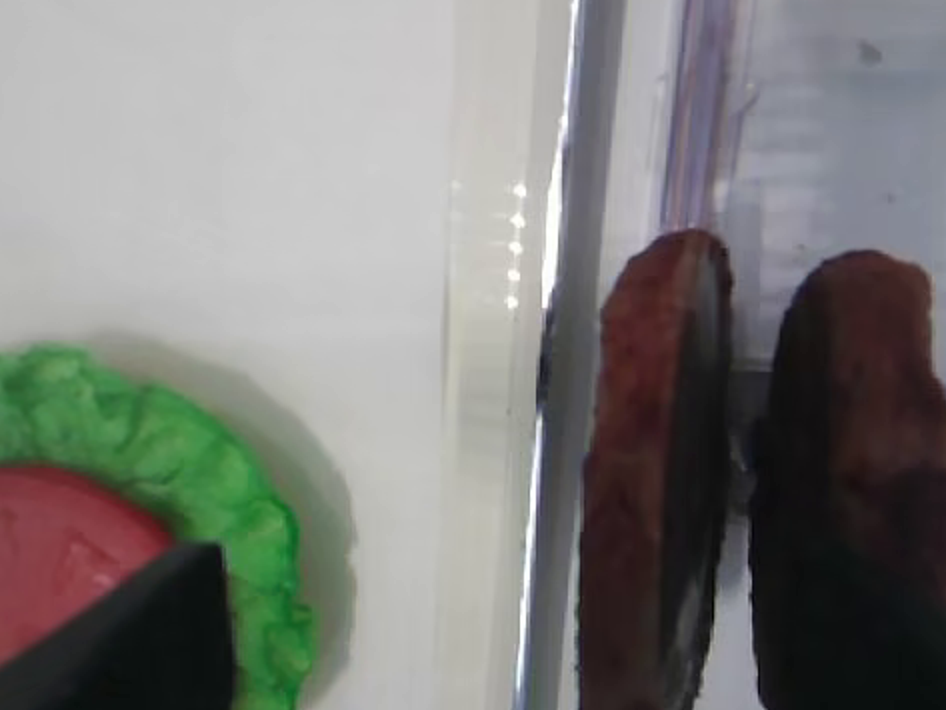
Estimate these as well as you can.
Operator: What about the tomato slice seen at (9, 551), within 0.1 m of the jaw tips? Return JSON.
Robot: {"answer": false}
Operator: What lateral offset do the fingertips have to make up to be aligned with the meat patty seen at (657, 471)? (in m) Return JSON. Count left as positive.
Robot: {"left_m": -0.021}
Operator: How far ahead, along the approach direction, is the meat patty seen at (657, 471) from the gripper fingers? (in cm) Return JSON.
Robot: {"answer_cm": 1.8}
